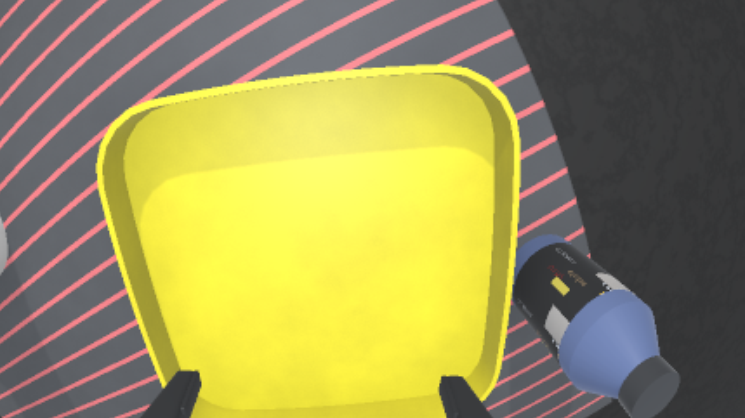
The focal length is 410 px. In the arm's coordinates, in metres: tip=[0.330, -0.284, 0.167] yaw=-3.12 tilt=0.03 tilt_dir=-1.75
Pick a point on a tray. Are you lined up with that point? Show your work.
Tray: at (320, 243)
Going straight down, the gripper lands at: (321, 249)
Gap right in the image ≈ -0.001 m
Gap up in the image ≈ 0.004 m
Image right, in the arm's axes = (cos(yaw), sin(yaw)) = (cos(-3.12), sin(-3.12)) = (-1.000, -0.022)
Image up, in the arm's axes = (-sin(yaw), cos(yaw)) = (0.022, -1.000)
Move = gap right × image right + gap up × image up = -0.001 × (-1.000, -0.022) + 0.004 × (0.022, -1.000) = (0.001, -0.004) m
Goal = tip + move = (0.330, -0.284) + (0.001, -0.004) = (0.331, -0.288) m
Distance to move = √(0.001² + (-0.004)²) = 0.004 m
Lined up (within 0.02 m)? 0.004 < 0.02, so yes
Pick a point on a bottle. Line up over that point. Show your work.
Bottle: at (593, 326)
Going straight down, the gripper lands at: (321, 249)
Gap right in the image ≈ 0.130 m
Gap up in the image ≈ 0.000 m
Image right, in the arm's axes = (cos(yaw), sin(yaw)) = (cos(-3.12), sin(-3.12)) = (-1.000, -0.022)
Image up, in the arm's axes = (-sin(yaw), cos(yaw)) = (0.022, -1.000)
Move = gap right × image right + gap up × image up = 0.130 × (-1.000, -0.022) + 0.000 × (0.022, -1.000) = (-0.130, -0.003) m
Goal = tip + move = (0.330, -0.284) + (-0.130, -0.003) = (0.200, -0.287) m
Distance to move = √((-0.130)² + (-0.003)²) = 0.130 m
Lined up to begin with (within 0.02 m)? 0.130 ≥ 0.02, so no
